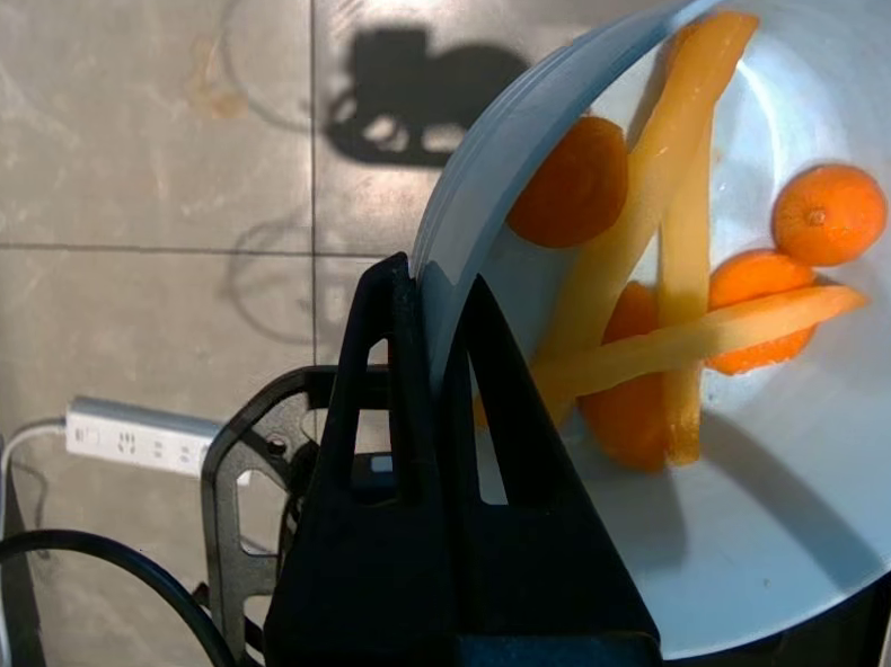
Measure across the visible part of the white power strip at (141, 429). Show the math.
Real span ≈ 6.5 cm
Edges: (135, 465), (146, 408)
Span in pixels = sqrt((146 - 135)^2 + (465 - 408)^2) = 58 px
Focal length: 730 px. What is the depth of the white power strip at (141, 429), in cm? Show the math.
Distance from the camera = focal length * real span / span in pixels = 730 * 6.5 / 58 = 81.8 cm
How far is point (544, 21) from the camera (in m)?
0.653
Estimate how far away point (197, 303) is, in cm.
77.4
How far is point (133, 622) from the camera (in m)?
0.968
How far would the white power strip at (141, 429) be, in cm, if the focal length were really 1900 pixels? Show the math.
Distance from the camera = focal length * real span / span in pixels = 1900 * 6.5 / 58 = 212.9 cm
